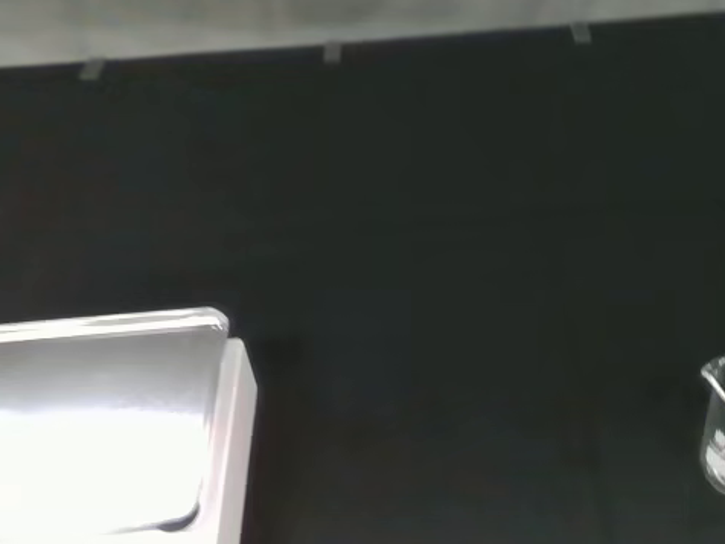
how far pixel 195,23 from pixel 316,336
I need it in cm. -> 76.7 cm
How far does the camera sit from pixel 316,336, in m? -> 0.683 m
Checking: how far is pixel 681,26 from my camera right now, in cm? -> 98.4 cm
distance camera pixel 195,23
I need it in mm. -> 1311 mm
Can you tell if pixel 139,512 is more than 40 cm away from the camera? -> yep
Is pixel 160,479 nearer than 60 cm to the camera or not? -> yep
